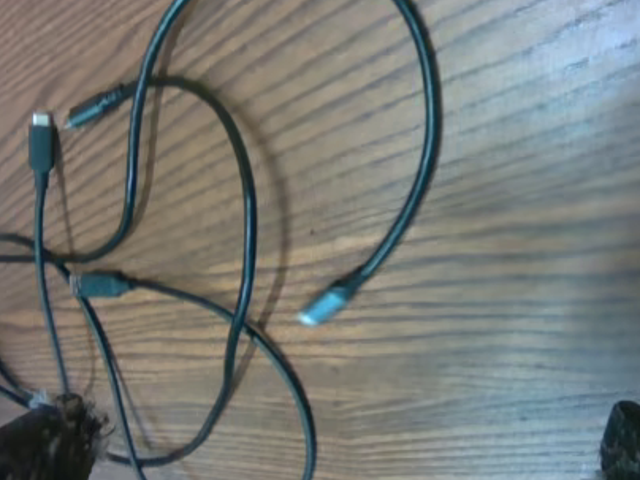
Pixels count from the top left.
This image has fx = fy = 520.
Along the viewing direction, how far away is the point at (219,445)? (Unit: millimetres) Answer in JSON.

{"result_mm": 289}

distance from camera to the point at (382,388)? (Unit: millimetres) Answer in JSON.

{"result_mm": 220}

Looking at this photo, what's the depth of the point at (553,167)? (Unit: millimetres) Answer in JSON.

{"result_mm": 162}

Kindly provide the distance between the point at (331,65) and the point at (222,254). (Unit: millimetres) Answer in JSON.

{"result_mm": 105}

